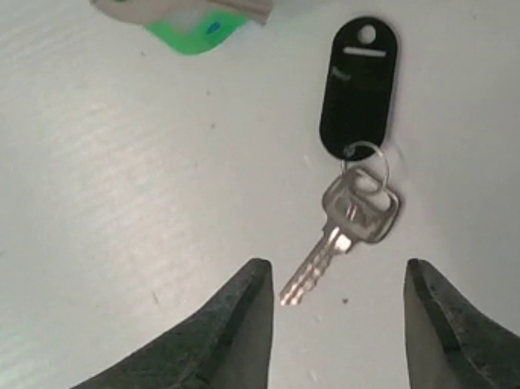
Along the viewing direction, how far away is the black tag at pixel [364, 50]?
8.5 inches
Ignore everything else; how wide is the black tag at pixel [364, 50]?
0.8 inches
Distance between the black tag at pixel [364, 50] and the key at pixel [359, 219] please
2.2 inches
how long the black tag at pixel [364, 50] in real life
1.9 inches
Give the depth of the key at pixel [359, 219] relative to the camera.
8.6 inches
